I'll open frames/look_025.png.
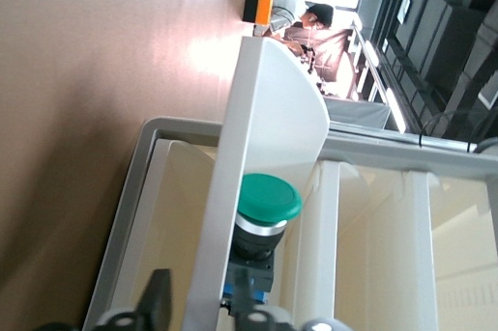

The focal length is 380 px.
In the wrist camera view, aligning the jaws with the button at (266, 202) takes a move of 30 millimetres right and 34 millimetres up.
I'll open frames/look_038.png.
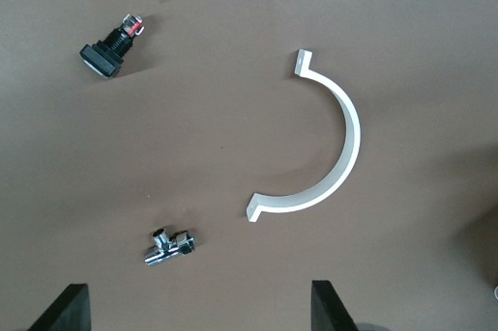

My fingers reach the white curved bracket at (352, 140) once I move 146 millimetres right, 50 millimetres up and 244 millimetres forward.
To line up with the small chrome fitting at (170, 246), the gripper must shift left.
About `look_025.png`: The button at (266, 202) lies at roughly 181 millimetres from the camera.
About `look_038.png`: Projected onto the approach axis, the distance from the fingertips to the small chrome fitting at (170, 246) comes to 262 millimetres.
